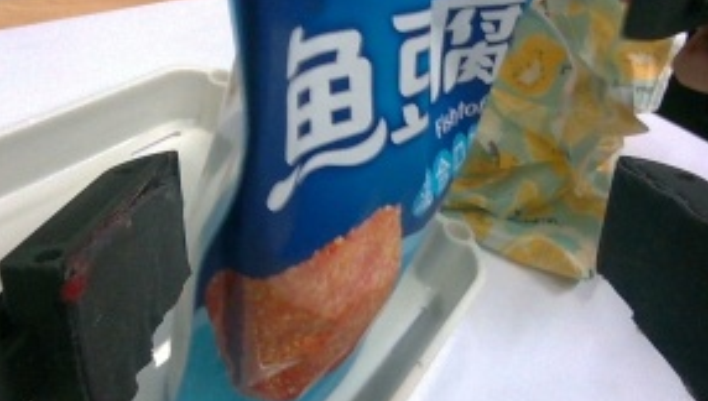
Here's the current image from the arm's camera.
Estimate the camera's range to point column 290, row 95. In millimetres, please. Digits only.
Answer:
113
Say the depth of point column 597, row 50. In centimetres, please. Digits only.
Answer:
44.4
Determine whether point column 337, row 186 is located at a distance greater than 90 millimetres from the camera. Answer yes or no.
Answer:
Yes
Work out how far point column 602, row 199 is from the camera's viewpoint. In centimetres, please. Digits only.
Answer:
34.0
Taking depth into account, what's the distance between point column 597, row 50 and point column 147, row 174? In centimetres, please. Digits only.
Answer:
44.5
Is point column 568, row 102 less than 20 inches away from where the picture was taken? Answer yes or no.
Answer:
Yes
